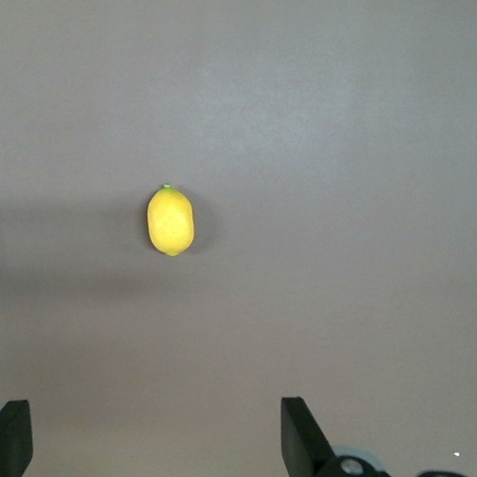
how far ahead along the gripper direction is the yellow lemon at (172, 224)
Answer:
14.9 in
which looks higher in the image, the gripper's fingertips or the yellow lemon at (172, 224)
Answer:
the yellow lemon at (172, 224)
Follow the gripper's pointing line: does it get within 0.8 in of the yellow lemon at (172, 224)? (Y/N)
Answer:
N
